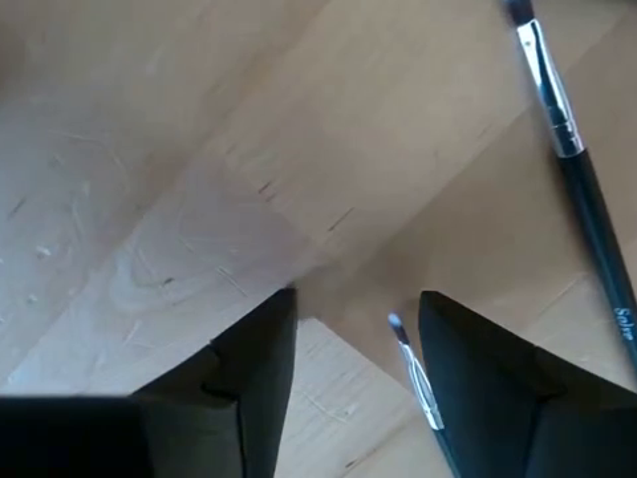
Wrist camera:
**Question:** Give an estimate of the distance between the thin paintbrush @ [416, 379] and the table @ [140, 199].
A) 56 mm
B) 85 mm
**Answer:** B

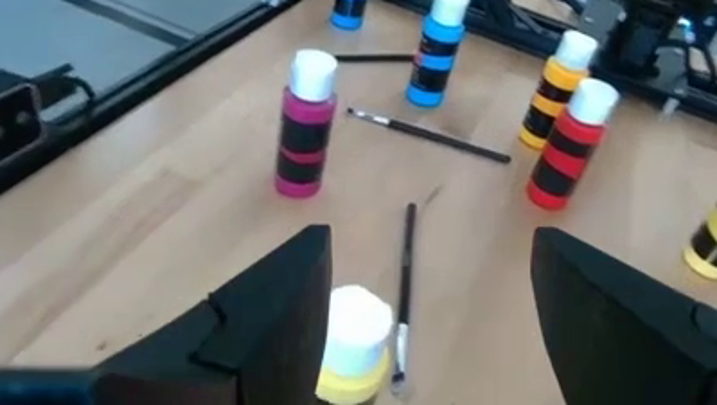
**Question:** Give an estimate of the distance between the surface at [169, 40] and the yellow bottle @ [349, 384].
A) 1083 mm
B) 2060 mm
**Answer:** B

